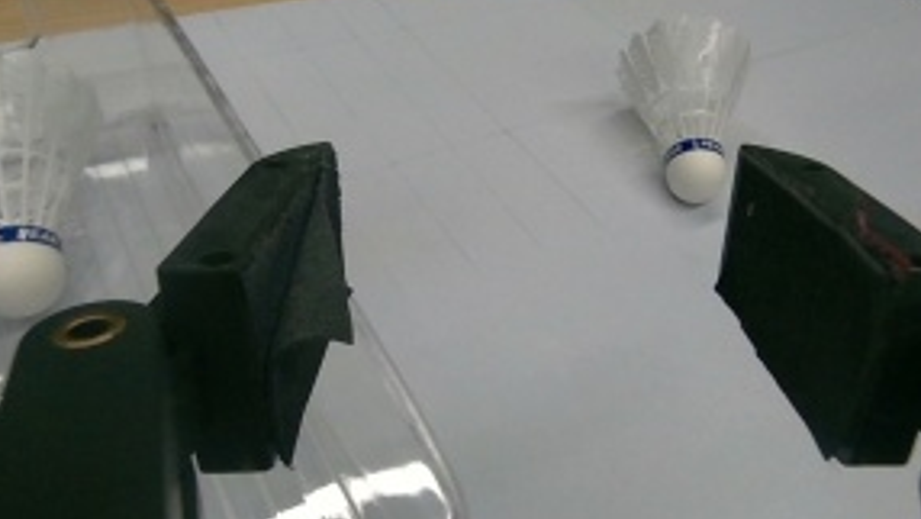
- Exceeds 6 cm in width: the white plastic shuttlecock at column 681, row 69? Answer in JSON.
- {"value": false}
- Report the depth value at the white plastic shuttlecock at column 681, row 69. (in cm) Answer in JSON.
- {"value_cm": 31.1}
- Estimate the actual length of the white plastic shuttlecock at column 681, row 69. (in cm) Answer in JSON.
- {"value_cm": 7.1}
